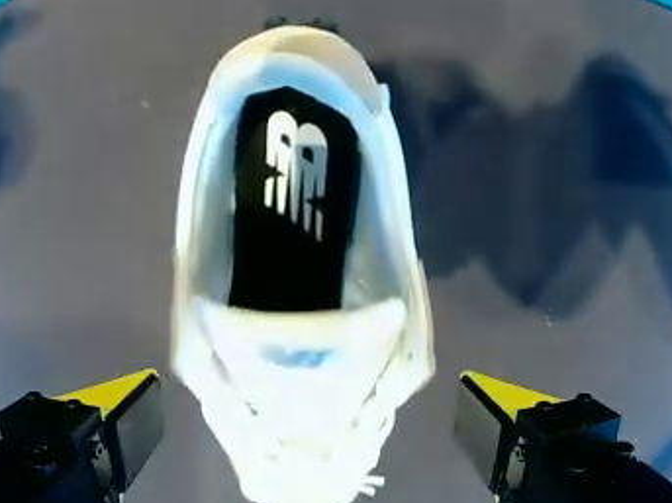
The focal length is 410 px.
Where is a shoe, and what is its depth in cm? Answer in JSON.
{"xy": [302, 300], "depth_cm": 20.8}
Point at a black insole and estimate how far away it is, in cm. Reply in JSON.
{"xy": [296, 149], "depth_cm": 18.8}
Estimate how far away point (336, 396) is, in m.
0.144
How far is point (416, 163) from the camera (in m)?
0.230
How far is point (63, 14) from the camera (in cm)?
21.2
